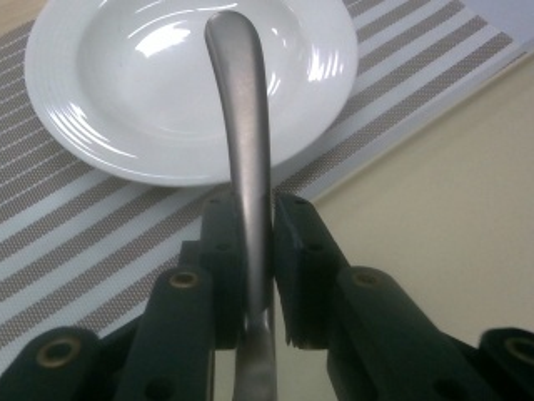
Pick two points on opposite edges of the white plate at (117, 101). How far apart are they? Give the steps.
Physical span ≈ 19.0 cm
Edge pixels: (29, 93), (349, 93)
Apparent span = 349 − 29 = 320 px
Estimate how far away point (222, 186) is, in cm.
22.7
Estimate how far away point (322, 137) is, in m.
0.239
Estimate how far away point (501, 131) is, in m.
0.237
